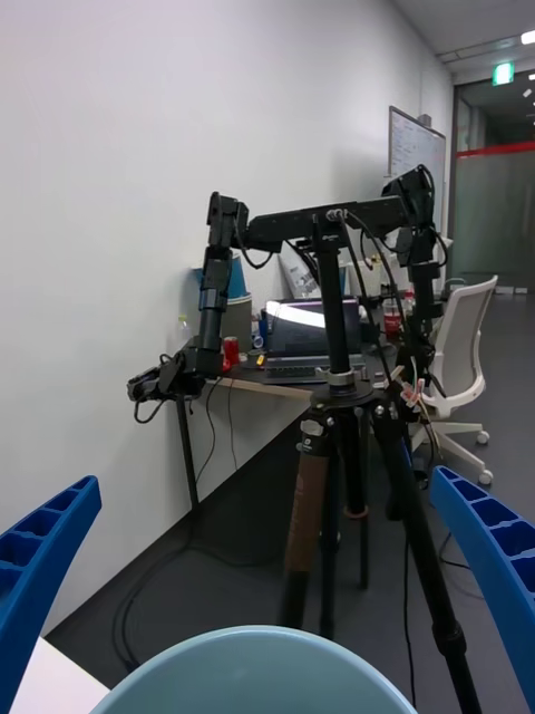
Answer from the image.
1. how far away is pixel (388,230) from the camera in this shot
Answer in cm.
Roughly 62.9 centimeters.
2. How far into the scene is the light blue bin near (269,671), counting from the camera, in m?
Approximately 0.224 meters.
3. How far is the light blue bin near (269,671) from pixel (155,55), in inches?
My estimate is 73.5 inches.
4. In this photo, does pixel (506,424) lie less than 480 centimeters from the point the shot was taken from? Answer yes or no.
yes
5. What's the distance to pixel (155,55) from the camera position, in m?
It's 1.550 meters away.
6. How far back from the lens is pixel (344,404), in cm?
65.8 centimeters or so.
